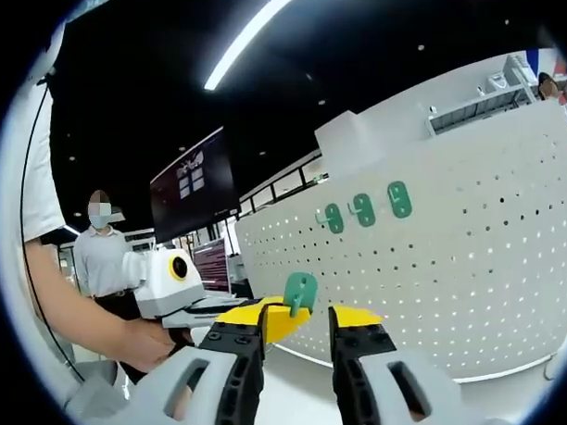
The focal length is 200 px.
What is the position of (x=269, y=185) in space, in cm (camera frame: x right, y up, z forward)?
(-35.8, 66.7, 484.2)

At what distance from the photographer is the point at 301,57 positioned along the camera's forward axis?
1720mm

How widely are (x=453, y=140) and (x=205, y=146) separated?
2.614ft

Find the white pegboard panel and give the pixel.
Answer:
(470, 274)

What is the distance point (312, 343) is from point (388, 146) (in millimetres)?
2677

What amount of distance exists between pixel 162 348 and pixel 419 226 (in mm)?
311

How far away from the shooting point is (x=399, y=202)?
0.21 m

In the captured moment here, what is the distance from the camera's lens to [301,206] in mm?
330

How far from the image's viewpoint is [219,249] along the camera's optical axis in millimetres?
790

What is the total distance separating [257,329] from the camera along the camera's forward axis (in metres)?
0.07

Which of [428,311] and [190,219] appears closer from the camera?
[428,311]

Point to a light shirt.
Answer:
[103, 256]

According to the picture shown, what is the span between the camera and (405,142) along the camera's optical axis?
211.5cm

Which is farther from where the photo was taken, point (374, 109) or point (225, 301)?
point (374, 109)

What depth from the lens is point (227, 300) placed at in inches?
7.66

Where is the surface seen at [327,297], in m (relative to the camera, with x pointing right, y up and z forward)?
(0.075, -0.147, 0.310)

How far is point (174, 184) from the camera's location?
80.7 cm

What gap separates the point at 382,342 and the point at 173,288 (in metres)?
0.18

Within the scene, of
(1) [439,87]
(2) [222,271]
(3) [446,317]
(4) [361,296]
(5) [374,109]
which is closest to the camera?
(3) [446,317]
